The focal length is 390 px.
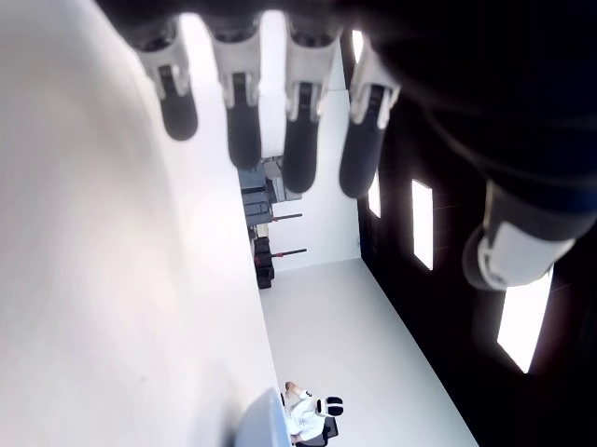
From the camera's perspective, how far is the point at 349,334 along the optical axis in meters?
4.13

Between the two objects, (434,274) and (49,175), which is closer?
(49,175)

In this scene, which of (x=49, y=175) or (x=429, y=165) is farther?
(x=429, y=165)

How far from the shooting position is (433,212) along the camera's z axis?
3.44 m

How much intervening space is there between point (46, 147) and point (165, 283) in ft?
0.27

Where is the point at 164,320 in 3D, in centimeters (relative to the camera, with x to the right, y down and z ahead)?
(-4.7, 3.2, 12.8)

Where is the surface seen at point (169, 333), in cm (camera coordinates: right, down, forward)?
(-4.6, 3.7, 13.0)

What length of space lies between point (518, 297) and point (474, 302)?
0.65 metres

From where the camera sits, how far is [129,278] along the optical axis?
4.06 inches

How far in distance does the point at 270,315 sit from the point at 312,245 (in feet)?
4.29

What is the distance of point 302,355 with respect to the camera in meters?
3.92

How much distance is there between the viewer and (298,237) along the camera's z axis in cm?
531.3

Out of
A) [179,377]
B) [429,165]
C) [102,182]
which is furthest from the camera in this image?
[429,165]

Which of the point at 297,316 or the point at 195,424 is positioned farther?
the point at 297,316

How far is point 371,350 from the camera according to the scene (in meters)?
3.91

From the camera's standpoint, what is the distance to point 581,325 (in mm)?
2099

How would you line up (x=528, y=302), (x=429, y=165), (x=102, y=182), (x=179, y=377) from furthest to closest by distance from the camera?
(x=429, y=165), (x=528, y=302), (x=179, y=377), (x=102, y=182)

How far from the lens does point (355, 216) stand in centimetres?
518.7

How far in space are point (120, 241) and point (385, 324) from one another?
4393 millimetres

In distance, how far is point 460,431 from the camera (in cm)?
297.5

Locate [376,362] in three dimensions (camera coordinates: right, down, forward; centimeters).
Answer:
(81.1, 135.8, 376.5)

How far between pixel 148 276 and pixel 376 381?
382.7 cm

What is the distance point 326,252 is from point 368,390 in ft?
7.62
